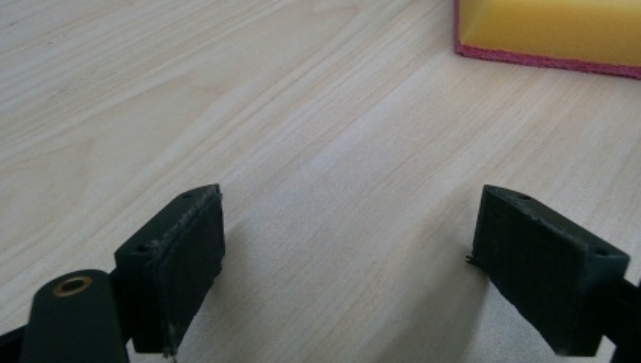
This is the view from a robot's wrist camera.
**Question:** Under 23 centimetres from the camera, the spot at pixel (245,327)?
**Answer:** Yes.

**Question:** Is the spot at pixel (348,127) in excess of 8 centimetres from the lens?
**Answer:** Yes.

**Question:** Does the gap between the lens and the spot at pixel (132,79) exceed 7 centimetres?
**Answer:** Yes.

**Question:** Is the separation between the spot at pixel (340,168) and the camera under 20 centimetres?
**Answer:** Yes.

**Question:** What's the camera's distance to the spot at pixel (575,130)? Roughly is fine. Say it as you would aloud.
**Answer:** Thirteen centimetres.

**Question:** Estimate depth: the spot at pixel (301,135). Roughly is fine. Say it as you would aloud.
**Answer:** Thirteen centimetres.

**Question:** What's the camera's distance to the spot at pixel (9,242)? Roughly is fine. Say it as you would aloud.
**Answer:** Eleven centimetres.

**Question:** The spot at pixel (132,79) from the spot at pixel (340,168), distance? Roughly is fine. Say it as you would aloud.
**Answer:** Ten centimetres.

